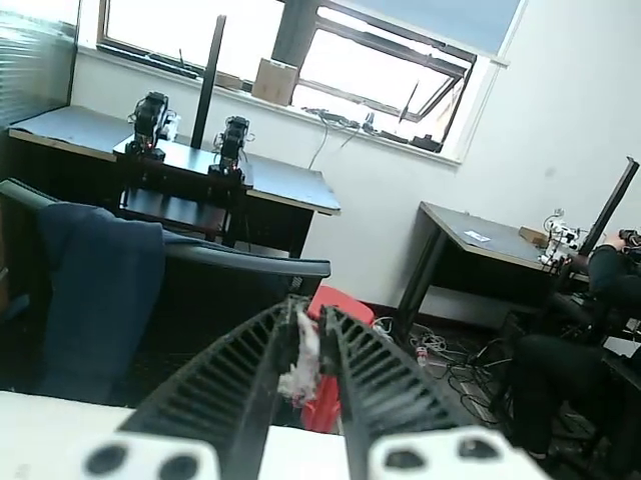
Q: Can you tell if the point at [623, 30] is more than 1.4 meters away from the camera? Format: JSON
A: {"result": true}
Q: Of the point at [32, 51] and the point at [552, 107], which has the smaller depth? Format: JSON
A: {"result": "point at [32, 51]"}
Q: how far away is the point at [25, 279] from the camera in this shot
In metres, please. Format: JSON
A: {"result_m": 0.6}
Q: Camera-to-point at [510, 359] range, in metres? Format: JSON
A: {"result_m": 2.1}
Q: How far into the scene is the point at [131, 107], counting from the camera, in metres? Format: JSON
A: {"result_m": 1.9}
